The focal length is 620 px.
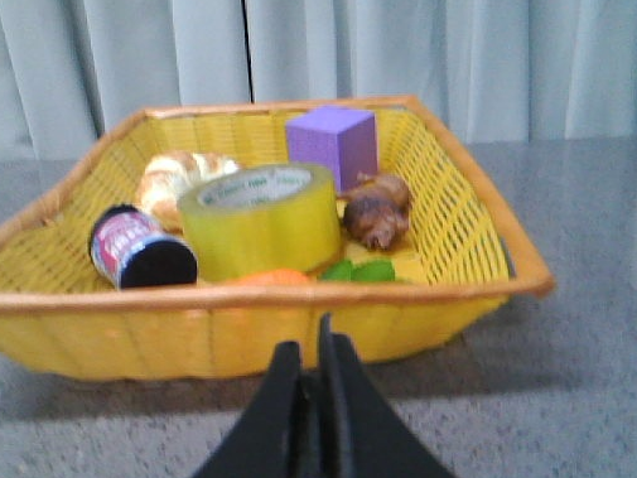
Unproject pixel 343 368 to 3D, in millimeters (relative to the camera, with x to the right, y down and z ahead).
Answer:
(4, 20, 99)

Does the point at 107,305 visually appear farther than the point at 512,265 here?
No

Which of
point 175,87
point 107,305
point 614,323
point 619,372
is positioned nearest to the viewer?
point 107,305

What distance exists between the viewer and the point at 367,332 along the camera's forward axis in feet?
0.96

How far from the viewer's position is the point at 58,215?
1.385 feet

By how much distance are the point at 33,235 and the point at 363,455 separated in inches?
14.05

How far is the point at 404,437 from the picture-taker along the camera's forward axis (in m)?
0.08

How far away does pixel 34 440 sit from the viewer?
0.946 feet

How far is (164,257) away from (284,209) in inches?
3.13

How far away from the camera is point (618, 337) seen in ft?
1.13

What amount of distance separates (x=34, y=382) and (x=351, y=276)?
177 mm

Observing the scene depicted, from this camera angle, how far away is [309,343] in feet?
0.97

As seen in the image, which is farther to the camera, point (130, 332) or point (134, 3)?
point (134, 3)

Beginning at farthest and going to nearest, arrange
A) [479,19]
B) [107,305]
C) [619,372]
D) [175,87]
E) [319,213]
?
[175,87]
[479,19]
[319,213]
[619,372]
[107,305]

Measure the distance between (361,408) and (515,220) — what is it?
10.36 inches

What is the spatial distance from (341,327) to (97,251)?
0.597ft

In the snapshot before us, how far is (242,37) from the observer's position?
0.72m

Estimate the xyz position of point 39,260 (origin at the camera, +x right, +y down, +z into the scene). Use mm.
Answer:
(-167, 13, 370)

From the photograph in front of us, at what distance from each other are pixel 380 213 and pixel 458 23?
37.1 cm

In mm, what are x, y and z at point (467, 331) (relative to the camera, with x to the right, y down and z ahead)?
(84, 52, 358)

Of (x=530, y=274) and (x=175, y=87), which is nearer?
(x=530, y=274)

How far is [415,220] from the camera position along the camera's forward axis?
1.562ft

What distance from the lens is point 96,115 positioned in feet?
2.56
